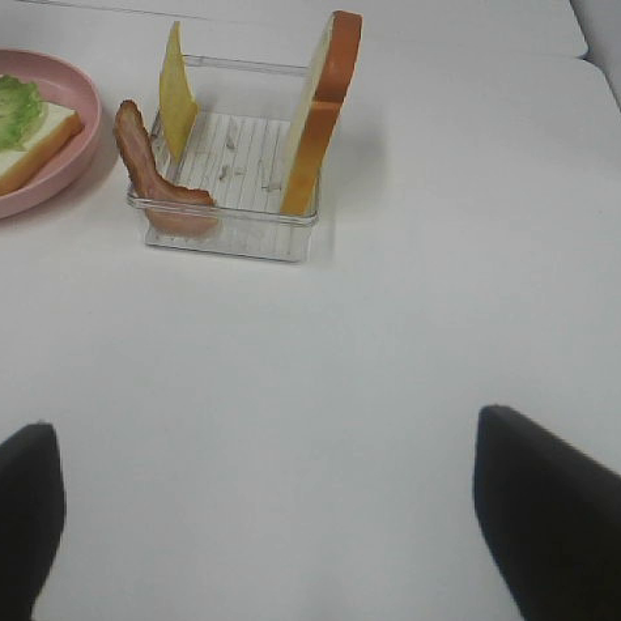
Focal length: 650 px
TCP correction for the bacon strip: left 7.8 centimeters, then up 1.6 centimeters
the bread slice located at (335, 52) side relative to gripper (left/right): right
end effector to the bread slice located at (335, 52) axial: 34.2 centimeters
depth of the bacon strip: 43.6 centimeters
